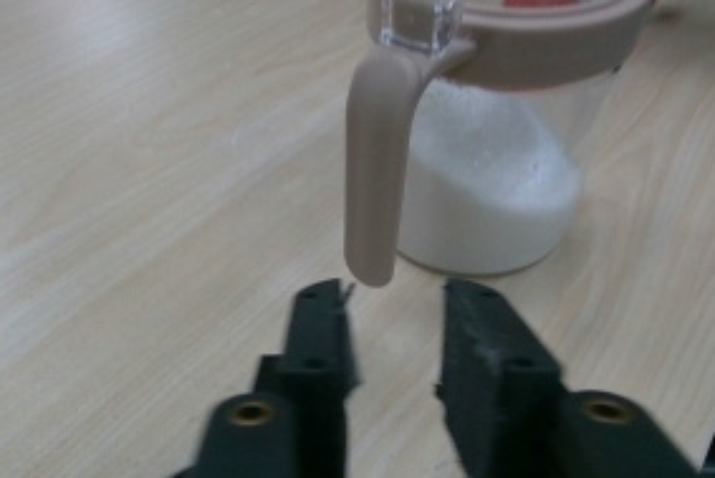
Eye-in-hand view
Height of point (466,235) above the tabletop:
2.1 centimetres
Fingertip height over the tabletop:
6.1 centimetres
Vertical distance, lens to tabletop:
15.2 centimetres
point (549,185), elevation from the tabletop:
4.0 centimetres
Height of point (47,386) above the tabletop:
0.0 centimetres
